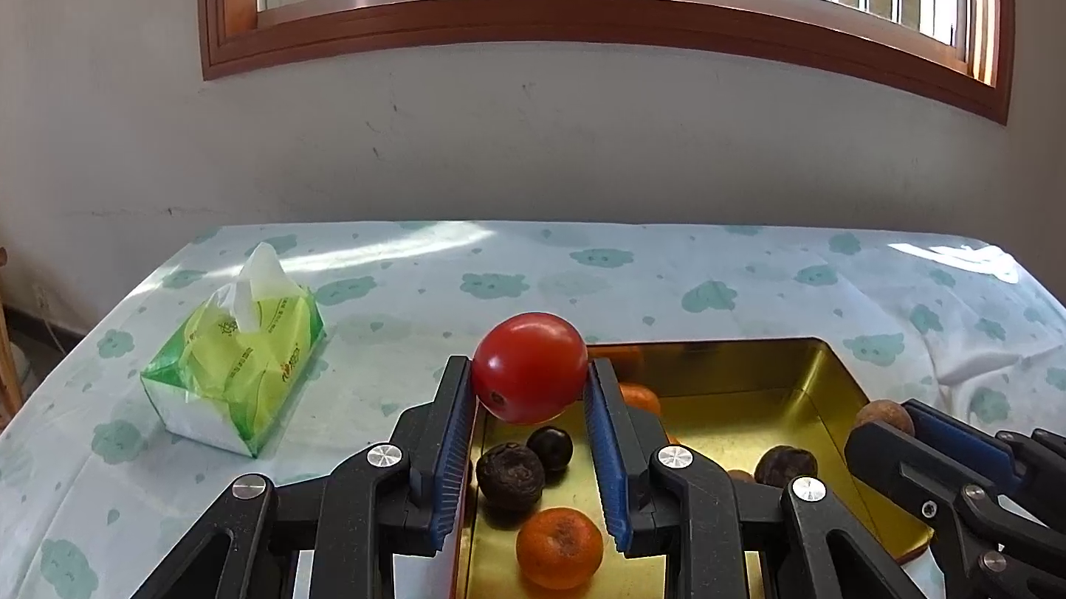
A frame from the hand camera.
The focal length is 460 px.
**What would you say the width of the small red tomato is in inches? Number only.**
1.1

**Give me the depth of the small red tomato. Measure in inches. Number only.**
4.2

